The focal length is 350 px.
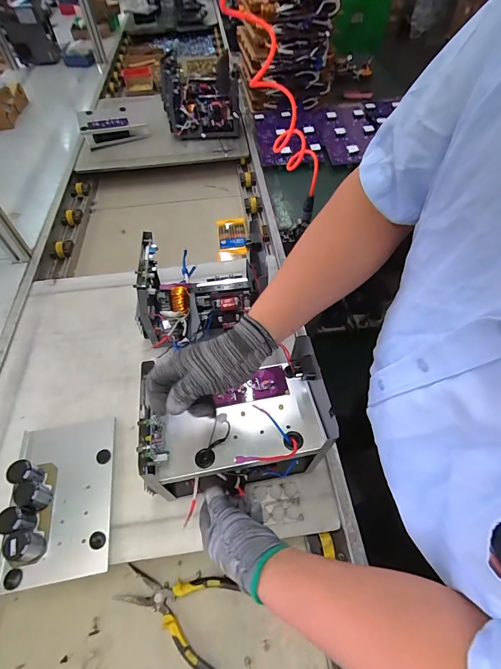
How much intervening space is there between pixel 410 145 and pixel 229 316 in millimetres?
426

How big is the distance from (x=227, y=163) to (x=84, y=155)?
0.500 metres

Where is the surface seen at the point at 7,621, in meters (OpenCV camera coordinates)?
(-0.365, 0.427, 0.542)

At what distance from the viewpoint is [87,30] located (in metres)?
1.878

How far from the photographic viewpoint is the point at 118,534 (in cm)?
54.0

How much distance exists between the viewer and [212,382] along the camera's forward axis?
37.9 centimetres

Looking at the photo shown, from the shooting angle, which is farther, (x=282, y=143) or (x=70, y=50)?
(x=70, y=50)

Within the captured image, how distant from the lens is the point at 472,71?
229 millimetres

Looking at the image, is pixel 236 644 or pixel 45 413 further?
pixel 45 413

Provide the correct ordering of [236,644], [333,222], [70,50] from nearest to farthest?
[333,222], [236,644], [70,50]

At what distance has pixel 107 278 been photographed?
83.6 cm

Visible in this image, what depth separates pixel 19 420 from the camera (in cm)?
63.6

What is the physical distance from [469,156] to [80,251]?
3.241ft

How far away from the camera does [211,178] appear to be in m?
1.194

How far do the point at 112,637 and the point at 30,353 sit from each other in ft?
1.694

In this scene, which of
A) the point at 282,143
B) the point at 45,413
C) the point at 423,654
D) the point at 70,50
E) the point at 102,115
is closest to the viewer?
the point at 423,654

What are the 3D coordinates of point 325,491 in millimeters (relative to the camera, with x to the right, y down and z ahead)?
(119, 248, 567)

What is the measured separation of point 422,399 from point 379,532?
1011mm

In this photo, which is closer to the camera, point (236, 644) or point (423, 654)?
point (423, 654)

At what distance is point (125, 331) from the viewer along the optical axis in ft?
2.432

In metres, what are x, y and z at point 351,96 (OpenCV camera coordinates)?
(0.430, -1.013, 1.413)

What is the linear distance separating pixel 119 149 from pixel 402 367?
1270mm

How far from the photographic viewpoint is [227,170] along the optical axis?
3.916 ft
